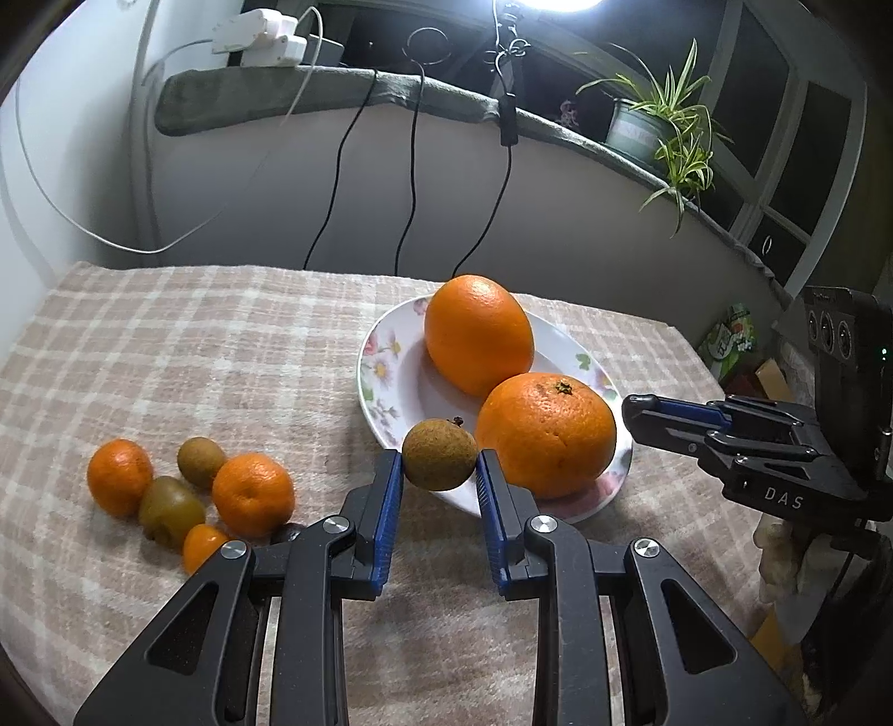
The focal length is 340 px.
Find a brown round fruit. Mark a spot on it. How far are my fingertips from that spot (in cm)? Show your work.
Where the fingertips would meet: pixel (439, 460), depth ≈ 13.1 cm
Brown round fruit: pixel (440, 455), depth ≈ 11.4 cm
Forward = object depth - fingertip depth = 11.4 - 13.1 = -1.7 cm
Right of the fingertips ≈ 0.0 cm
Down from the fingertips ≈ -0.6 cm
Total distance = sqrt(forward^2 + right^2 + down^2) = sqrt((-1.7)^2 + 0.0^2 + (-0.6)^2) = 1.8 cm
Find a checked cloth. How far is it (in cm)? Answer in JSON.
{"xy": [224, 335], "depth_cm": 20.7}
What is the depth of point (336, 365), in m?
0.220
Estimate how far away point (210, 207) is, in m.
0.337
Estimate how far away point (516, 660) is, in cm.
11.3
